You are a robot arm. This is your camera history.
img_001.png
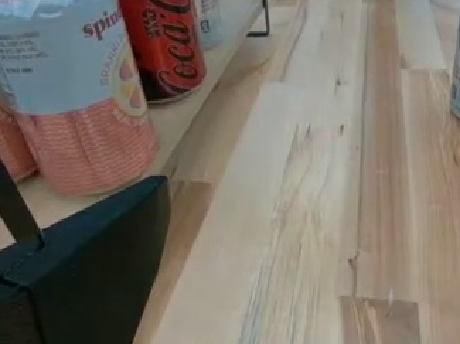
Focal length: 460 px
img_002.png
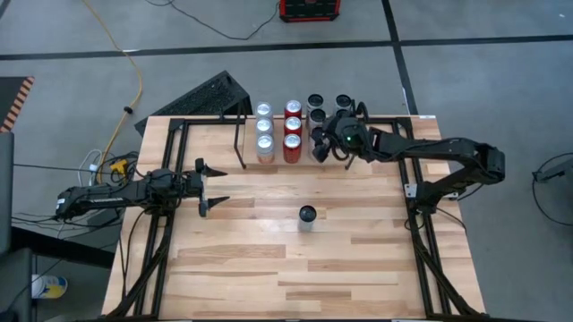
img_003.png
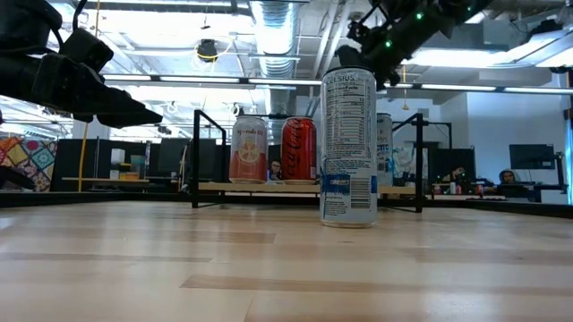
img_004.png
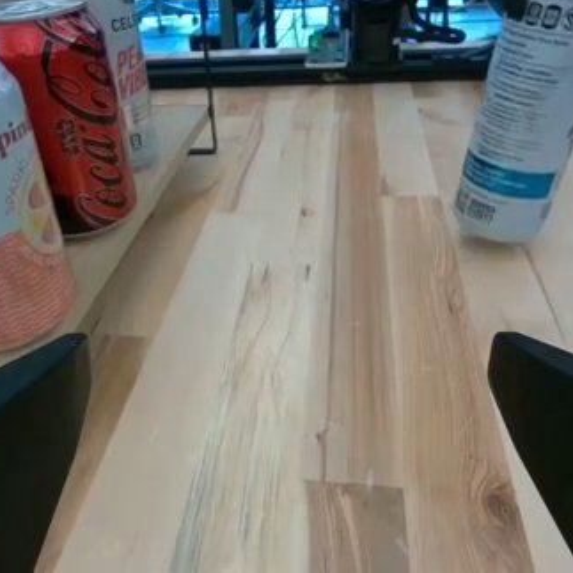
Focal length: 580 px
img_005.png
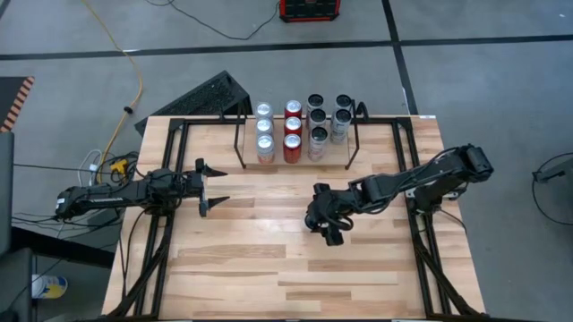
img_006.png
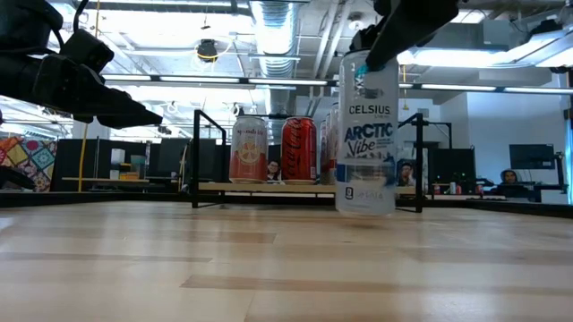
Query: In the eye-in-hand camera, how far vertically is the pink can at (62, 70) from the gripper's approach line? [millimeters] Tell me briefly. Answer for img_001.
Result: You need 2 mm up.
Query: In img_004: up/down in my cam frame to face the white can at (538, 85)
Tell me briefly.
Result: Needs to go up.
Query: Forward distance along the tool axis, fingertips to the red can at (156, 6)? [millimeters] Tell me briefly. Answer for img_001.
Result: Estimated 215 mm.
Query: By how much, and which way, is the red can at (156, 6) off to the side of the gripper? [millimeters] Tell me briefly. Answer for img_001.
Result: Best guess: 98 mm to the left.
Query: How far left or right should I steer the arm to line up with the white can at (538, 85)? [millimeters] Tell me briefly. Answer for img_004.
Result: Best guess: 154 mm to the right.
